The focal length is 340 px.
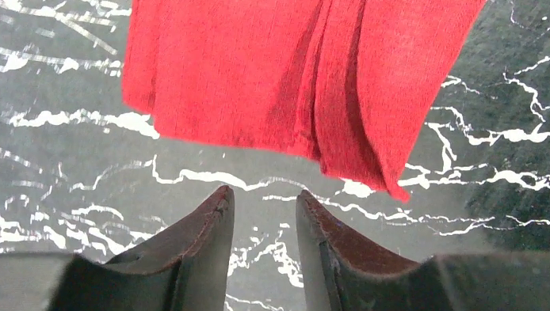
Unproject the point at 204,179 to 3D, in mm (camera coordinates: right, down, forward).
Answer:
(-52, 17, 250)

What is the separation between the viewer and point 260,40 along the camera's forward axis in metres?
0.194

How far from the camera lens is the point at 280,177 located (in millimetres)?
250

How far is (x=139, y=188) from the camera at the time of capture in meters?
0.254

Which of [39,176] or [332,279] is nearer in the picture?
[332,279]

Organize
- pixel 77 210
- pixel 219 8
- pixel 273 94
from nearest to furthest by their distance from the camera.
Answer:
pixel 219 8 → pixel 273 94 → pixel 77 210

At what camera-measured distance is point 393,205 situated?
0.263 m

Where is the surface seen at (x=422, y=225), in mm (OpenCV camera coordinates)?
(117, 56, 273)

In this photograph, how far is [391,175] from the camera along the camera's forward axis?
0.219 m

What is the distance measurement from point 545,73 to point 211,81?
20.6 centimetres

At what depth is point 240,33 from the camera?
7.58 inches

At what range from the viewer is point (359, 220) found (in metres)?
0.270

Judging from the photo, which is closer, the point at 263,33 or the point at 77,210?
the point at 263,33

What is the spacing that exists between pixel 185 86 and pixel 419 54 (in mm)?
139

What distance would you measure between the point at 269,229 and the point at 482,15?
0.202 meters

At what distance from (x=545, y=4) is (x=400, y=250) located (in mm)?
195

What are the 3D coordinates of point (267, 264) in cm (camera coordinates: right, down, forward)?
(-0.6, 9.4, 29.5)

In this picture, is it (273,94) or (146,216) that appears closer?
(273,94)

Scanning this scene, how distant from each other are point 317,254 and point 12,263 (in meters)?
0.063

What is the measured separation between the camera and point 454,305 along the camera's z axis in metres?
0.031

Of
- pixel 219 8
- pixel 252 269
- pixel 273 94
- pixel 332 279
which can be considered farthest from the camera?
pixel 252 269

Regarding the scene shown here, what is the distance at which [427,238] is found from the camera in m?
0.280

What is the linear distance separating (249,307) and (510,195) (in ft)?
0.789
